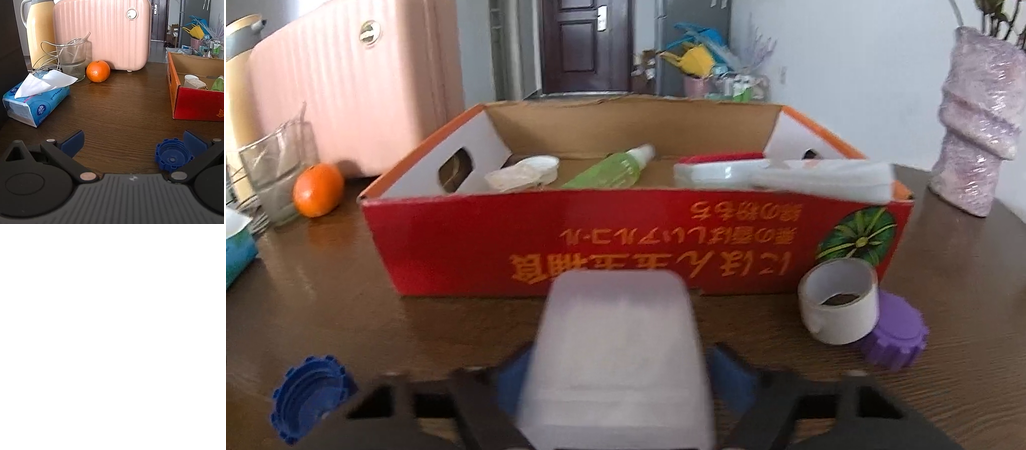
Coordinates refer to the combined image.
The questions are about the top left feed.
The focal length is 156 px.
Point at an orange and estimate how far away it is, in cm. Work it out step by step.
Location: (98, 71)
Edge pixels: (86, 71), (110, 71)
Size in pixels = 110 − 86 = 24 px
True size ≈ 6.4 cm
Depth = focal length × true size ÷ size in pixels = 156 × 6.4 ÷ 24 = 41.6 cm
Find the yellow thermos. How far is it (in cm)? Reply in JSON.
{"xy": [39, 24], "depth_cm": 42.7}
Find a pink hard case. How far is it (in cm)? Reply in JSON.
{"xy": [101, 31], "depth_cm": 41.0}
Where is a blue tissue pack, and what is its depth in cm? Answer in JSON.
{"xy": [35, 101], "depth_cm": 24.2}
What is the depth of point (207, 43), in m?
1.852
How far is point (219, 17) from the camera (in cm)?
193.9
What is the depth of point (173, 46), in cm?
370.4
